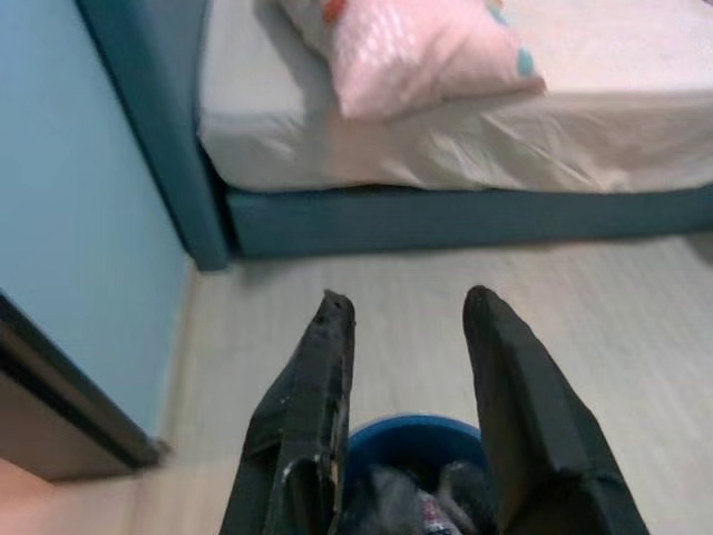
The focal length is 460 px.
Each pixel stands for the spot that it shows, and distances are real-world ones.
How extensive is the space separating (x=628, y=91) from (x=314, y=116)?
598mm

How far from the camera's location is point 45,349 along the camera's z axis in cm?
49.5

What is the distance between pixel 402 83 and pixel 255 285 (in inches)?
22.07

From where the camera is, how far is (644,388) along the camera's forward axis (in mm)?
916

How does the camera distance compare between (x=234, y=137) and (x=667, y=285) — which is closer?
(x=234, y=137)

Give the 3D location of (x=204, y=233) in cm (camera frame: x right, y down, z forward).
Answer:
(-32.7, -6.7, 95.9)

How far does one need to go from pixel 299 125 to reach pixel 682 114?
754 mm

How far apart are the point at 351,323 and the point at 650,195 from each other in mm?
1206

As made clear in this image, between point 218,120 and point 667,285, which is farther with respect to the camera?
point 667,285

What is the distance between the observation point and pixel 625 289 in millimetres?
1092

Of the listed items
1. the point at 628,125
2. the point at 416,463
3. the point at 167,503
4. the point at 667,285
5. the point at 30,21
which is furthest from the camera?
the point at 667,285

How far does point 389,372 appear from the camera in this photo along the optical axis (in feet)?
3.009

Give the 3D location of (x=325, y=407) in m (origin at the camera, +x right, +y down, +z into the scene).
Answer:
(-0.005, 0.022, 0.070)

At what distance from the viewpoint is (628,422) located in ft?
2.849

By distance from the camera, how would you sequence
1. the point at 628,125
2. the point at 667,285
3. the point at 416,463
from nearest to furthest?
the point at 416,463
the point at 628,125
the point at 667,285

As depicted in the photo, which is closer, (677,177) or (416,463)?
(416,463)

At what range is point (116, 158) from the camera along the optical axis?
2.264 ft

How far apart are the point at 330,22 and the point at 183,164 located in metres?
0.355

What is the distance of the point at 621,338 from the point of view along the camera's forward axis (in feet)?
3.265

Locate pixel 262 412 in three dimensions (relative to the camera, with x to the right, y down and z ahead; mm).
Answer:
(-15, 22, 69)

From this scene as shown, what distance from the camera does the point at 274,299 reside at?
1.024m

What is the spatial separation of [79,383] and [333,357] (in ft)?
1.951

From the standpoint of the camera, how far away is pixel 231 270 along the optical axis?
1073 millimetres
